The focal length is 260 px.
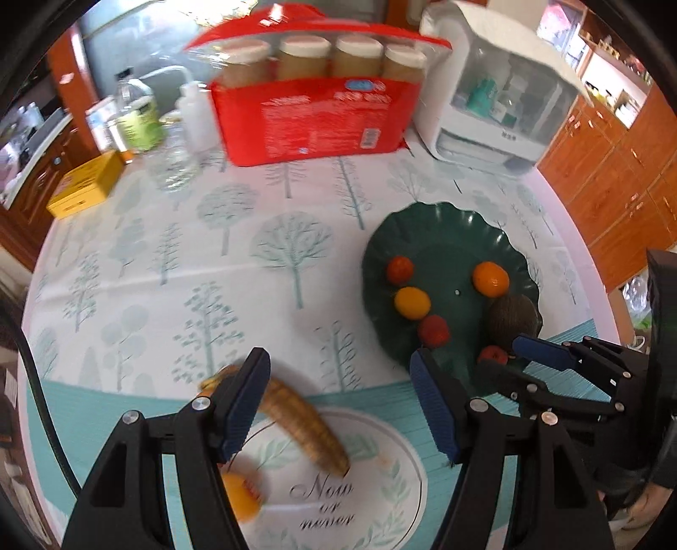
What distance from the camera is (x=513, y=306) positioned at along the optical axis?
0.745 ft

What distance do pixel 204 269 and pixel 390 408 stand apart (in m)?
0.251

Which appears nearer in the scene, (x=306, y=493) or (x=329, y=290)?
(x=306, y=493)

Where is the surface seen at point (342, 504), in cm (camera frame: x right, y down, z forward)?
(0.5, 20.8, 18.4)

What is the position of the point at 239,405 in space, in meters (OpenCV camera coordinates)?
(-0.035, 0.042, 0.081)

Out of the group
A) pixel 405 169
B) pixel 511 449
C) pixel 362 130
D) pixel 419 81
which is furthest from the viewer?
pixel 405 169

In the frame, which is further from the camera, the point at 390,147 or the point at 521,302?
the point at 390,147

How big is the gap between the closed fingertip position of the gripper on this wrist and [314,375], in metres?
0.121

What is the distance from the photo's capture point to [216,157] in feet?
1.182

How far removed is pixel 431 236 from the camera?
1.005ft

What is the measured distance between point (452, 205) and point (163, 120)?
1.668 ft

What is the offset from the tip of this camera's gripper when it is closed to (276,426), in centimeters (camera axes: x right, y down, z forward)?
(-5.6, 9.5, 8.3)

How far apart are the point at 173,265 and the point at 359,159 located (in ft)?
1.025

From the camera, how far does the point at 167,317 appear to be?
245mm

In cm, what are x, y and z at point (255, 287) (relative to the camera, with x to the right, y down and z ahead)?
(-8.8, 0.1, 27.1)

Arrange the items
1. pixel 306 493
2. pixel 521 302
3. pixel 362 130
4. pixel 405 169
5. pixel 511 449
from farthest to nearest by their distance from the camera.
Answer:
pixel 405 169
pixel 362 130
pixel 521 302
pixel 306 493
pixel 511 449

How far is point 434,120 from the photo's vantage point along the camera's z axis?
0.333 m

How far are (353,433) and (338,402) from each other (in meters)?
0.034

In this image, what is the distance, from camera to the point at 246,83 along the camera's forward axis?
214 mm

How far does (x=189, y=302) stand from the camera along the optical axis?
0.255 meters

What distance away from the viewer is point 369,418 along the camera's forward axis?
0.736 feet

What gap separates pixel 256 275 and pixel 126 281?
0.186m

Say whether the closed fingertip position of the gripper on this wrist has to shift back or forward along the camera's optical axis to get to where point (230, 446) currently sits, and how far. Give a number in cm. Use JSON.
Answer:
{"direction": "back", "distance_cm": 6.3}

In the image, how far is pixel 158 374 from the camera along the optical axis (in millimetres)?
218

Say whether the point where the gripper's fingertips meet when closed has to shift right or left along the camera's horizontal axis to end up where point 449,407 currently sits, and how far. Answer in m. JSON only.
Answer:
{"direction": "right", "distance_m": 0.039}

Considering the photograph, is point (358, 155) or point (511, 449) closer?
point (511, 449)
